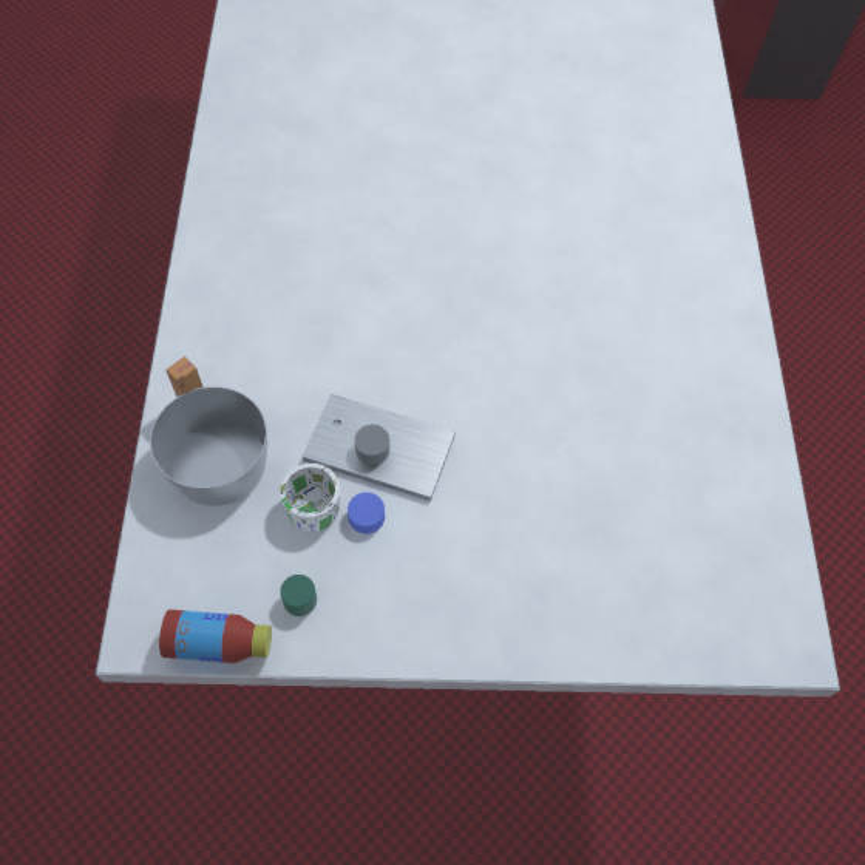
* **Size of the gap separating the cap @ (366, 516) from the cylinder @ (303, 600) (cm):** 7.3
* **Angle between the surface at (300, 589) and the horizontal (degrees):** 0
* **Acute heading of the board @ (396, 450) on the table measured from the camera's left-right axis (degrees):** 19
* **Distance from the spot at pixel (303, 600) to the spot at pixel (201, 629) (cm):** 9.8
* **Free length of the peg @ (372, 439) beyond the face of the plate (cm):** 2.3
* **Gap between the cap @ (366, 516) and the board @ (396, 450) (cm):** 1.9
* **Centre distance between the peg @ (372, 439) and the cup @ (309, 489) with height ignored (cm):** 8.6
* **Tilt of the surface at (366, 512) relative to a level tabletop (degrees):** 0
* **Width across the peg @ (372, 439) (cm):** 3.6
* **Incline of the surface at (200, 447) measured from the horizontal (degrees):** 0
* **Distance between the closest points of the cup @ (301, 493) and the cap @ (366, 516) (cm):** 0.8
